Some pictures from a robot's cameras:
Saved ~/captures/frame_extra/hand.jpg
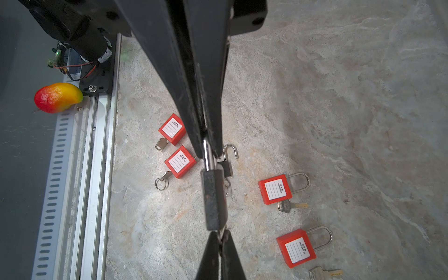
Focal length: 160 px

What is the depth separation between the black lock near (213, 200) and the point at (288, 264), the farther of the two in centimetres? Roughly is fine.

16 cm.

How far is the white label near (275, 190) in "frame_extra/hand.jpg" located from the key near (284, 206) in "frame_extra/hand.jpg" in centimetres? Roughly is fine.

4 cm.

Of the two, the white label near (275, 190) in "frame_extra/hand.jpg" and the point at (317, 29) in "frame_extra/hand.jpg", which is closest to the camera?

The white label near (275, 190) in "frame_extra/hand.jpg".

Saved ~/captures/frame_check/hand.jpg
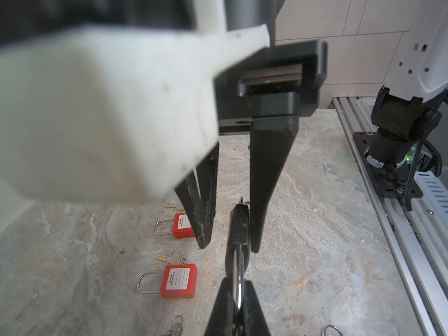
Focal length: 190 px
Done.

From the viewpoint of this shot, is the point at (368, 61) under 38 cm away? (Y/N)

N.

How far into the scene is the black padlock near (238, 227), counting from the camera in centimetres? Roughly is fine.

11 cm.

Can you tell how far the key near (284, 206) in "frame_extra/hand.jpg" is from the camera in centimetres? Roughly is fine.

28 cm.

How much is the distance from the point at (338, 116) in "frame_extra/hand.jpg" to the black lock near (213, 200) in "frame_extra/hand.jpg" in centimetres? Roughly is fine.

34 cm.

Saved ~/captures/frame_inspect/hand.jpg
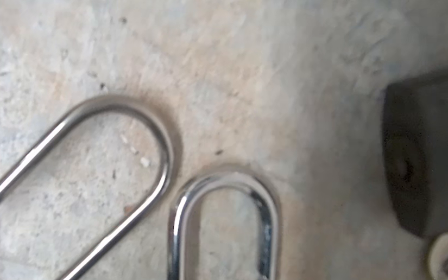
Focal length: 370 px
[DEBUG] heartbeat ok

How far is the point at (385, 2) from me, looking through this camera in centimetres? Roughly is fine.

9 cm.

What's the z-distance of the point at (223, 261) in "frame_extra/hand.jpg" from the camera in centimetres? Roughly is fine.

7 cm.

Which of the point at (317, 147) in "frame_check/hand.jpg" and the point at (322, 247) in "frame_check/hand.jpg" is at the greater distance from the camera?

The point at (317, 147) in "frame_check/hand.jpg".

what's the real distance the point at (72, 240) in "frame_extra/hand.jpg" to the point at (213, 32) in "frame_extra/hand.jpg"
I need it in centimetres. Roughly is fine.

40 cm.

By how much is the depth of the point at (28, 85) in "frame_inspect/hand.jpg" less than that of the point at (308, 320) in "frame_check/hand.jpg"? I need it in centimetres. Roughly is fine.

15 cm.

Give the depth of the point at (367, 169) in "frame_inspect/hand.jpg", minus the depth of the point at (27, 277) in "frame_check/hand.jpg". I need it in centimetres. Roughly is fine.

-22 cm.

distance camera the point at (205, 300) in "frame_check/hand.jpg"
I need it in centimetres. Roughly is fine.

26 cm.

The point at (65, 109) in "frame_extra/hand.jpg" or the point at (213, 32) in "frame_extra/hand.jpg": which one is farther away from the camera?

The point at (65, 109) in "frame_extra/hand.jpg".

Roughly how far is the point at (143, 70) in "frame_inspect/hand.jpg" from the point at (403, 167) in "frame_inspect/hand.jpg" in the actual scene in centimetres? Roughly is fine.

6 cm.

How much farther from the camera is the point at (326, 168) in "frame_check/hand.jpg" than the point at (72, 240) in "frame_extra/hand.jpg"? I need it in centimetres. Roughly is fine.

13 cm.

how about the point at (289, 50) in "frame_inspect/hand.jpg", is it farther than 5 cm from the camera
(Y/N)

Y.

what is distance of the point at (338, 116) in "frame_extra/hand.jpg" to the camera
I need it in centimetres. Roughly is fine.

31 cm.

